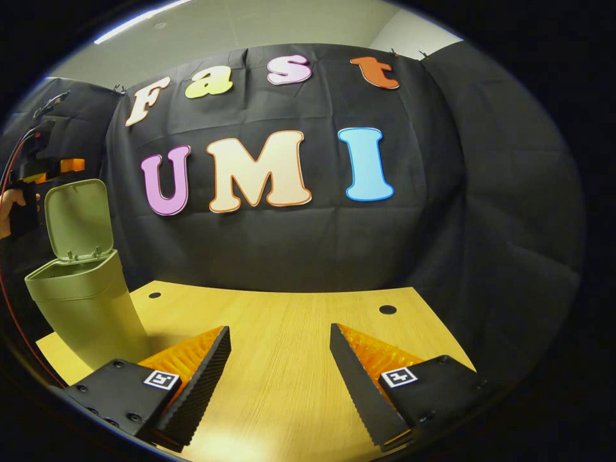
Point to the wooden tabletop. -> (281, 359)
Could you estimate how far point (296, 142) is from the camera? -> About 25.9 inches
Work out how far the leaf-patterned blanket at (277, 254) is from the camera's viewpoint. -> No leaf-patterned blanket visible
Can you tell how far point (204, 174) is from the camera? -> About 27.3 inches
